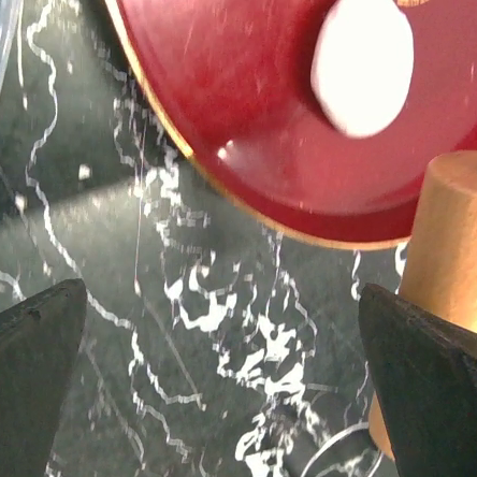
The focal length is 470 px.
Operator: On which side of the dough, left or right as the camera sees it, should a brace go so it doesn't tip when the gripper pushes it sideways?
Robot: right
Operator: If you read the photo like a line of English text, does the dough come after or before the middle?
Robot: after
